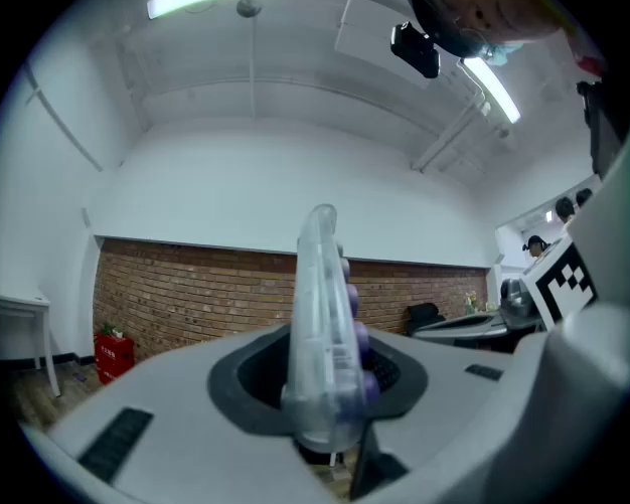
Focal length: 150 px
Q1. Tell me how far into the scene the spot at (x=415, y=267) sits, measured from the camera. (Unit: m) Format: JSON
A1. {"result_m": 1.45}

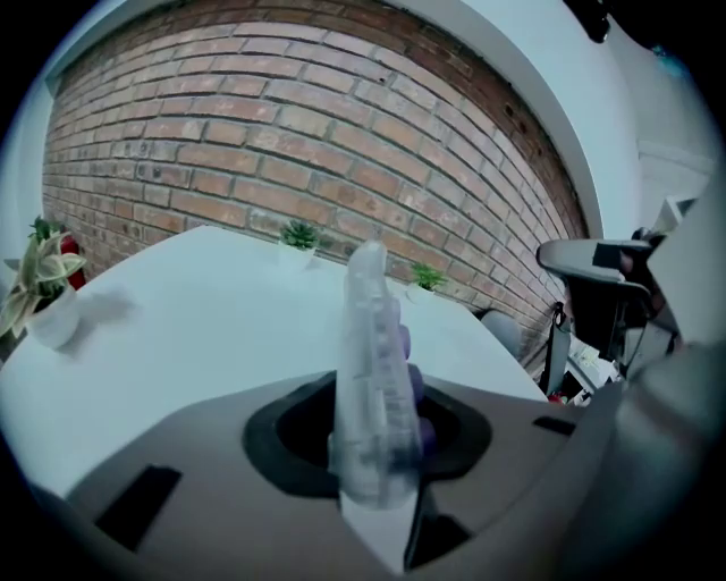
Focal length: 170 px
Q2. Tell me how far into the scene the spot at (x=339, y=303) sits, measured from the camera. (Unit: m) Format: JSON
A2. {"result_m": 0.27}

